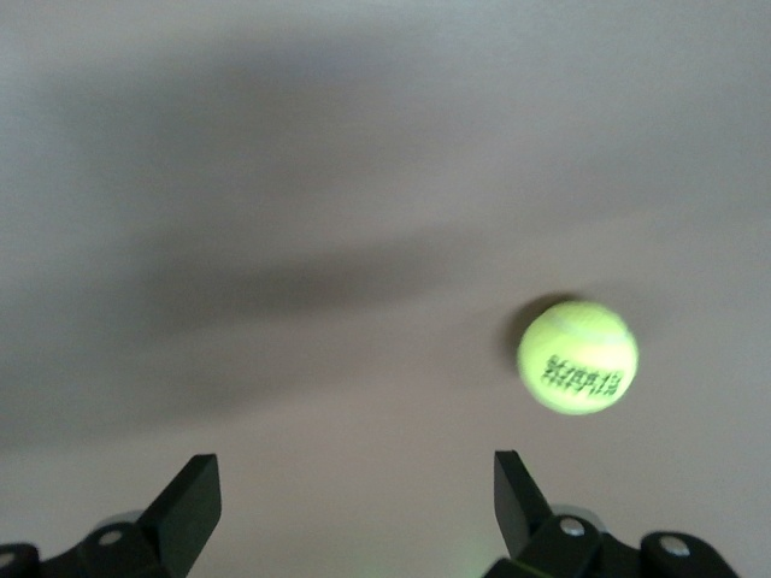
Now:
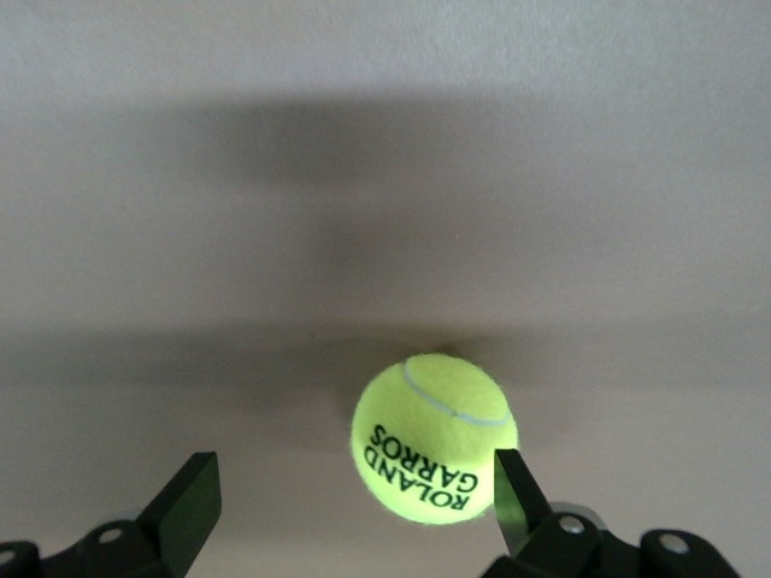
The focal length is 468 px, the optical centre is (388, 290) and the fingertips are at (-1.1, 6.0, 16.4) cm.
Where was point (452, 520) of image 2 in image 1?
[604, 406]
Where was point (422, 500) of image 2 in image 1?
[587, 398]
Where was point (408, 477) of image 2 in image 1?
[576, 386]
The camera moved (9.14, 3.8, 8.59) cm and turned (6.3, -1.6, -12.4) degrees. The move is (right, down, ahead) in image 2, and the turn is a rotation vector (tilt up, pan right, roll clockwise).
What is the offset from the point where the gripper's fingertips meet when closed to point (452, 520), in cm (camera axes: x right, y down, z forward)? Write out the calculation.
Match in image 1: (604, 406)
Lens distortion: small
Corrected for the turn = (604, 406) rotated by (-6.3, 1.6, 12.4) degrees = (592, 512)
Shift in x = 592 - 452 = 140 px
Pixels from centre = 592 - 388 = 204 px
Depth = (focal length · move right - pixels from centre · move ahead) / shift = (468 · 9.14 - 204 · 8.59) / 140 = (4277.52 - 1752.36) / 140 = 2525.16 / 140 = 18.0 cm
Right of the camera = (x - centre x) · depth / focal length = (452 - 388) · 18.0 / 468 = 2.5 cm
Down from the camera = (y - centre y) · depth / focal length = (520 - 290) · 18.0 / 468 = 8.8 cm
From the fingertips = (right, down, depth) - fingertips = (2.5, 8.8, 18.0) - (-1.1, 6.0, 16.4) = (3.6, 2.8, 1.6) cm
Between the fingers? no
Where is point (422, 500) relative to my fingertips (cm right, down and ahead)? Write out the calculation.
Match in image 1: (587, 398)
Lens distortion: small
Corrected for the turn = (587, 398) rotated by (-6.3, 1.6, 12.4) degrees = (575, 500)
Shift in x = 575 - 422 = 153 px
Pixels from centre = 575 - 388 = 187 px
Depth = (focal length · move right - pixels from centre · move ahead) / shift = (468 · 9.14 - 187 · 8.59) / 153 = (4277.52 - 1606.33) / 153 = 2671.19 / 153 = 17.5 cm
Right of the camera = (x - centre x) · depth / focal length = (422 - 388) · 17.5 / 468 = 1.3 cm
Down from the camera = (y - centre y) · depth / focal length = (500 - 290) · 17.5 / 468 = 7.9 cm
From the fingertips = (right, down, depth) - fingertips = (1.3, 7.9, 17.5) - (-1.1, 6.0, 16.4) = (2.4, 1.9, 1.1) cm
Between the fingers? no
